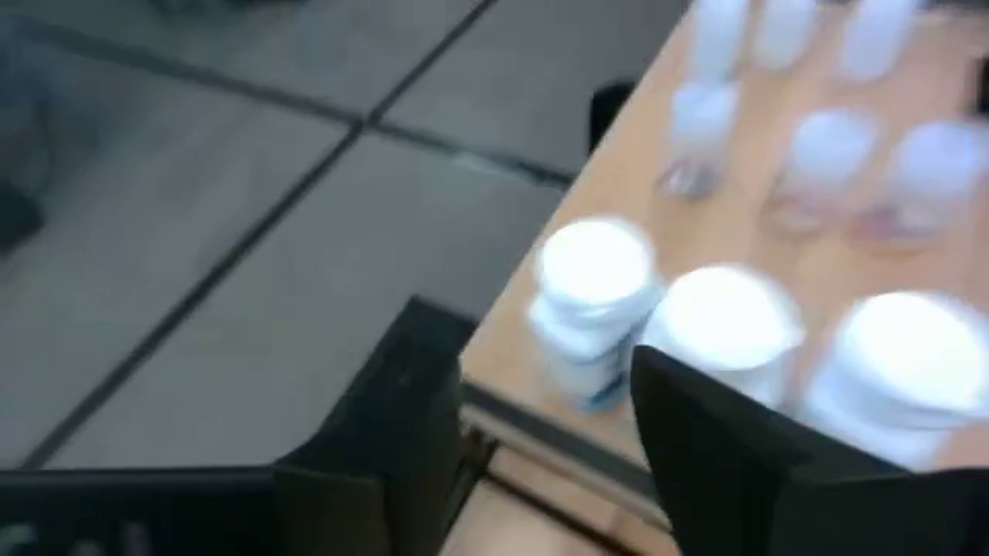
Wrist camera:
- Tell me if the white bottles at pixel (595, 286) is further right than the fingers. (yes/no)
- yes
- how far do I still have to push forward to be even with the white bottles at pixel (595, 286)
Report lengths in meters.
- 0.069 meters
